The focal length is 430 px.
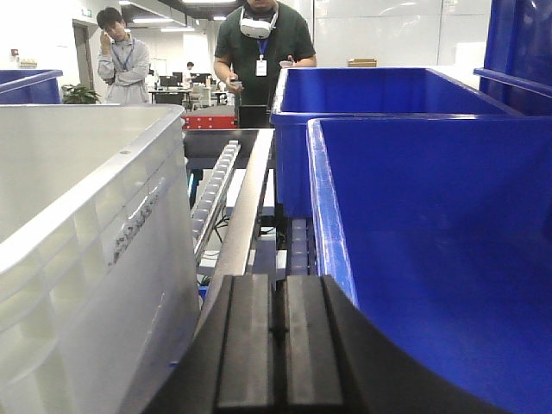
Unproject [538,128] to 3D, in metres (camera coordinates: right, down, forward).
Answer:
(0.337, -0.083, 0.550)

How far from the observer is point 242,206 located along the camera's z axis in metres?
0.65

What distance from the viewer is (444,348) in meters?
0.40

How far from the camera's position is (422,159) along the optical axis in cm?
57.3

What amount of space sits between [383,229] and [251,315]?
54.5cm

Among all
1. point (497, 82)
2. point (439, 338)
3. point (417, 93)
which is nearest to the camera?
point (439, 338)

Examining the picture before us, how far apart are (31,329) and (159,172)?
16.3cm

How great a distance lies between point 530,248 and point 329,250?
0.41 m

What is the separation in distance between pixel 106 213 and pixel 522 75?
71.5 cm

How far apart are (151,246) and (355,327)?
0.829 feet

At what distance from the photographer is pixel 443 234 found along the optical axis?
1.981 feet

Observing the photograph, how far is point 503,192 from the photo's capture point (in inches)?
22.93

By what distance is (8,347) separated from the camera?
0.551 ft

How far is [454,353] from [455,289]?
105 mm

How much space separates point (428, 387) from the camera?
6.8 centimetres

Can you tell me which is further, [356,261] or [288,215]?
[288,215]

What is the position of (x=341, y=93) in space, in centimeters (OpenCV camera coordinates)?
(17.5, -26.6, 113.6)

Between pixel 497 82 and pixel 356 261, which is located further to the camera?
pixel 497 82

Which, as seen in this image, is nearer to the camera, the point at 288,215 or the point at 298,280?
the point at 298,280

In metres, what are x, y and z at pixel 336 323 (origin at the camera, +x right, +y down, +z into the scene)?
(0.013, 0.027, 0.089)

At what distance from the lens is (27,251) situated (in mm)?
166

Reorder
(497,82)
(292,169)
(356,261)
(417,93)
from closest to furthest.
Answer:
1. (356,261)
2. (292,169)
3. (497,82)
4. (417,93)

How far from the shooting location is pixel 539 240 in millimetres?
577
